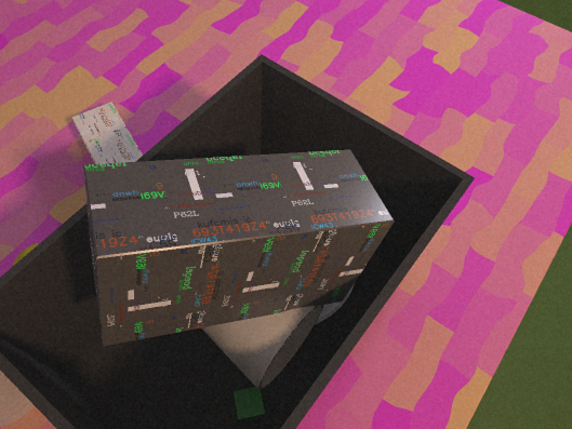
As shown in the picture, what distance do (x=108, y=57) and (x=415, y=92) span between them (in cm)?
40.9

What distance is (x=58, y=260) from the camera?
324 millimetres

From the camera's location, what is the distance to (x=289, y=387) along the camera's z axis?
1.414 ft

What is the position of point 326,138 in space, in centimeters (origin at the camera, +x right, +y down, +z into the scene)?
(3.5, -6.6, 42.2)

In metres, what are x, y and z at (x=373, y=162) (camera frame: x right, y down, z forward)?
(0.073, -0.043, 0.404)

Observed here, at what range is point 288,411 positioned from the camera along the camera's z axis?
42.1 cm

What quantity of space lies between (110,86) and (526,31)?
582 millimetres

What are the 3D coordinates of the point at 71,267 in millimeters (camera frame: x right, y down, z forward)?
(-157, 39, 341)

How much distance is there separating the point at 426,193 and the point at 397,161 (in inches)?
1.41

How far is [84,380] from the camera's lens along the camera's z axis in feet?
1.383

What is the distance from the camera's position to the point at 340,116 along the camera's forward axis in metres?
0.390

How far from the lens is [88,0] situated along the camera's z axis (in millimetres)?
691

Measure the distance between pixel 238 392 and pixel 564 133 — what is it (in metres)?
0.505

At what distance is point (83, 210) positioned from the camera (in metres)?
0.322

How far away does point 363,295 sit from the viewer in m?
0.481

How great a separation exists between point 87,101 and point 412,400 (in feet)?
1.663

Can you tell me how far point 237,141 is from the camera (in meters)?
0.448
